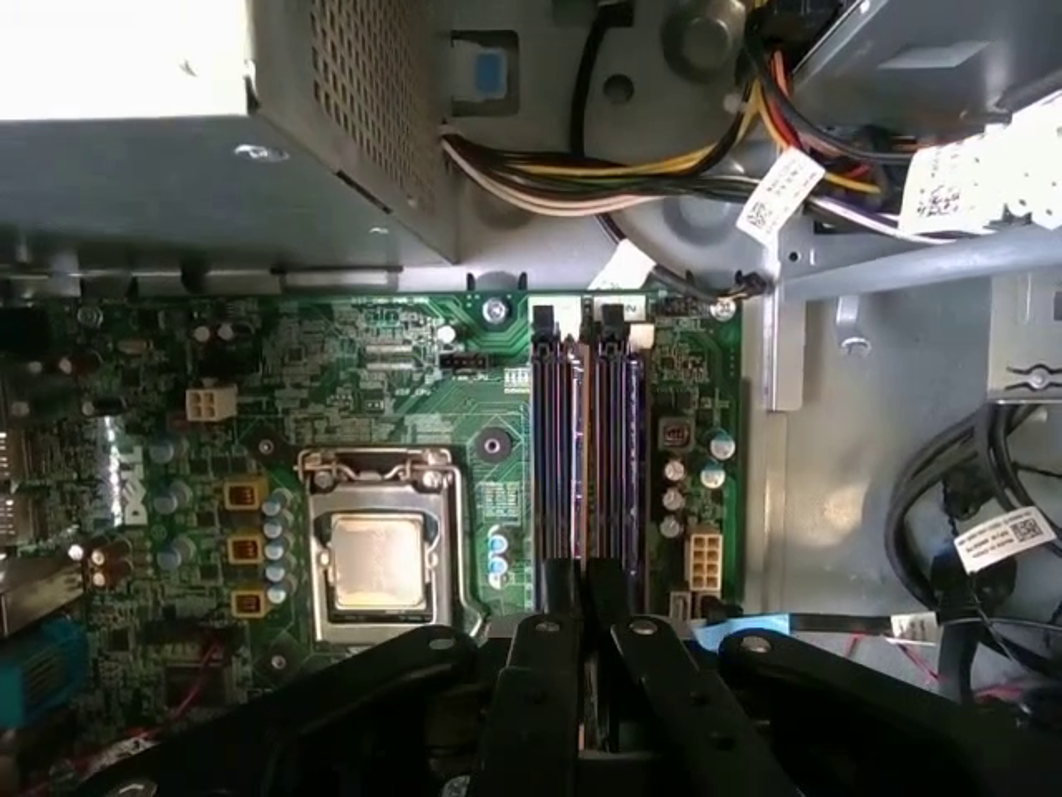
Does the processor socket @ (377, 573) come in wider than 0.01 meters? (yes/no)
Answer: yes
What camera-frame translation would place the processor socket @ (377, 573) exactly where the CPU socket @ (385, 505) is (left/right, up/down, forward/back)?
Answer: right by 0.003 meters, up by 0.023 meters and back by 0.002 meters
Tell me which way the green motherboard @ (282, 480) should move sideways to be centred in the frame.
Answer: right
